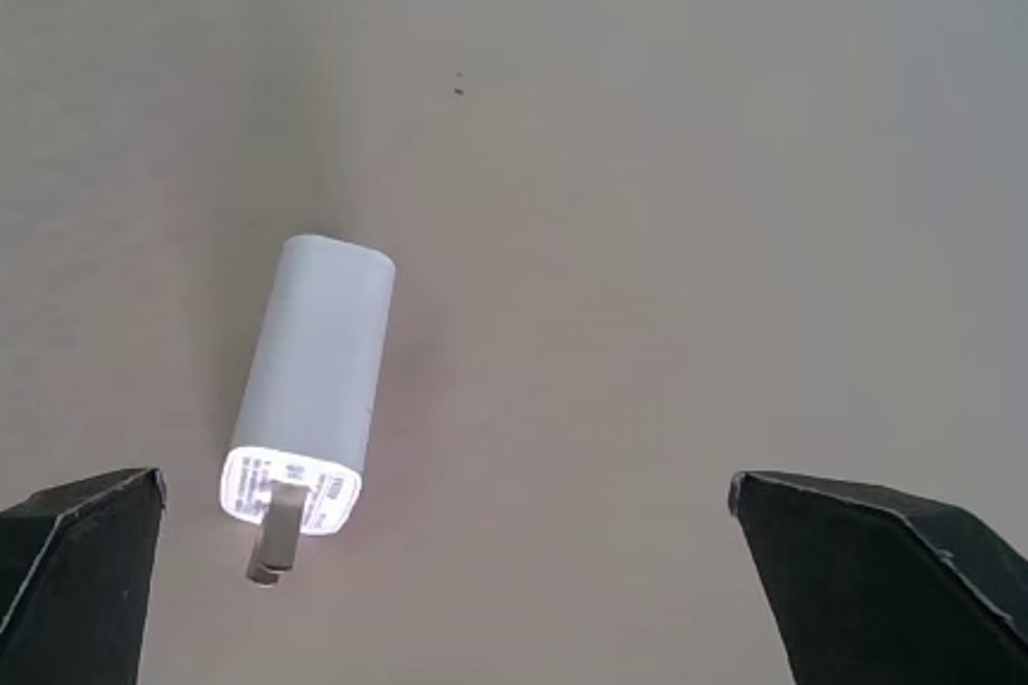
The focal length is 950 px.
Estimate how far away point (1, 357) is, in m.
0.20
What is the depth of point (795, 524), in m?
0.09
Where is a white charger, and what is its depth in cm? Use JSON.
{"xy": [296, 462], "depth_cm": 16.9}
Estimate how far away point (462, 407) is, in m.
0.21
